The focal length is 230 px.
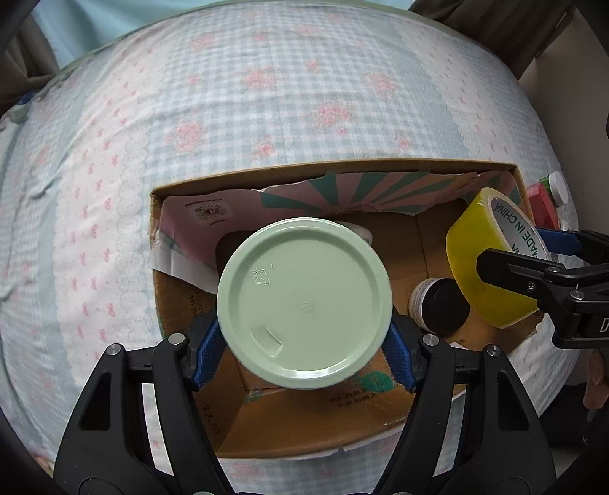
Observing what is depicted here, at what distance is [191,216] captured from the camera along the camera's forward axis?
0.145m

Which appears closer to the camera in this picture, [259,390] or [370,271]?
[370,271]

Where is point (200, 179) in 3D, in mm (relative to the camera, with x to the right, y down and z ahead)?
(-58, -30, 119)

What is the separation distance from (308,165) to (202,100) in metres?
0.212

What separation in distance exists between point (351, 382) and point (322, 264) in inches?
5.30

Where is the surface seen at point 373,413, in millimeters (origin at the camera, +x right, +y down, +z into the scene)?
(45, 121, 117)

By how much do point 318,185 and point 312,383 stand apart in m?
0.112

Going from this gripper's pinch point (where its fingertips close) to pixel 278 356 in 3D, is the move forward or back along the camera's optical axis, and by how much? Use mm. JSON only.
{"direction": "back", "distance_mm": 49}

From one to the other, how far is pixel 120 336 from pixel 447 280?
13.20 inches

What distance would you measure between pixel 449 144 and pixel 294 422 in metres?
0.354

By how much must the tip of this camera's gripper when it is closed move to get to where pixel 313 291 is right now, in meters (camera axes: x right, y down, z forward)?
(0.003, -0.012, -0.042)

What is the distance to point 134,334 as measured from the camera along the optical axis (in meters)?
0.179

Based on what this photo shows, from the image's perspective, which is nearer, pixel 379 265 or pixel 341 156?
pixel 379 265

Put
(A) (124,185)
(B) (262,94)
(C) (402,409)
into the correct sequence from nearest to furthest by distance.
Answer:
1. (C) (402,409)
2. (A) (124,185)
3. (B) (262,94)

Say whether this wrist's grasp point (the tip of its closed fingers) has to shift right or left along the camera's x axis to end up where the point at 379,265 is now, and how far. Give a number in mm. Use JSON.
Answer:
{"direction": "right", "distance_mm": 30}

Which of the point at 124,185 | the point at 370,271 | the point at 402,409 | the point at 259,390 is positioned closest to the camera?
the point at 370,271

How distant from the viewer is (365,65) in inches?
10.87

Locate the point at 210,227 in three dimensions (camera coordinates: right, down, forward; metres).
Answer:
(-0.074, -0.004, 0.174)

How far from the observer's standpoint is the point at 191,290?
140mm

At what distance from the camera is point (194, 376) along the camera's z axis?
6.4 cm

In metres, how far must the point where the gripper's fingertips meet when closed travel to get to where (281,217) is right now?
0.075

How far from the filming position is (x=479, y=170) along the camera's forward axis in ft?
0.509

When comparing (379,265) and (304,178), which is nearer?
(379,265)

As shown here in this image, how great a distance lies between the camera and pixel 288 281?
0.089 meters

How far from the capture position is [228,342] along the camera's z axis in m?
0.081

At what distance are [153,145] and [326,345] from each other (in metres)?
0.275

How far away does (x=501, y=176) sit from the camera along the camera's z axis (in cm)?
17.3
